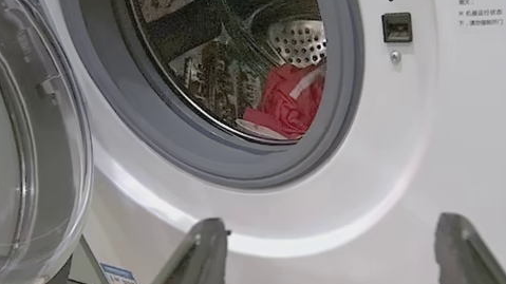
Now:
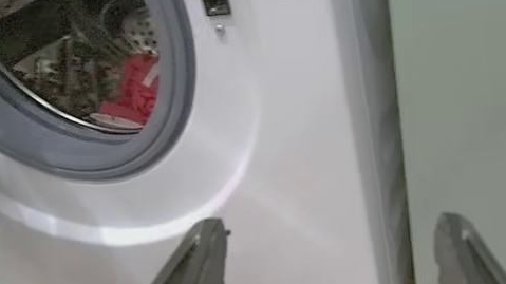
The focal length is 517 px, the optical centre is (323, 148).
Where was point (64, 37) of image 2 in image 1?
[214, 39]
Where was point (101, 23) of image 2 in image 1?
[248, 28]
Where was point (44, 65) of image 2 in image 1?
[193, 66]
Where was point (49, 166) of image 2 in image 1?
[190, 167]
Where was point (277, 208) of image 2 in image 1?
[421, 245]
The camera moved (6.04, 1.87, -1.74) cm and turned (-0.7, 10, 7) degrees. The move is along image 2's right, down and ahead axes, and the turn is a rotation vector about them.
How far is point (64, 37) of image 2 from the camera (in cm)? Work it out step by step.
In image 1: (214, 39)
Lens distortion: small
Without the rotation = (214, 39) rotated by (0.7, -10, -7) degrees = (101, 47)
Shift in x = 101 - 64 = 37 px
Pixels from centre = 101 - 323 = -222 px
Depth = (focal length · move right - pixels from centre · move ahead) / shift = (517 · 6.04 - (-222) · (-1.74)) / 37 = (3122.68 - 386.28) / 37 = 2736.4 / 37 = 74.0 cm
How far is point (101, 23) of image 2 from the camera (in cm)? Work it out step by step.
In image 1: (248, 28)
Lens distortion: small
Without the rotation = (248, 28) rotated by (0.7, -10, -7) degrees = (137, 32)
Shift in x = 137 - 101 = 36 px
Pixels from centre = 137 - 323 = -186 px
Depth = (focal length · move right - pixels from centre · move ahead) / shift = (517 · 6.04 - (-186) · (-1.74)) / 36 = (3122.68 - 323.64) / 36 = 2799.04 / 36 = 77.8 cm
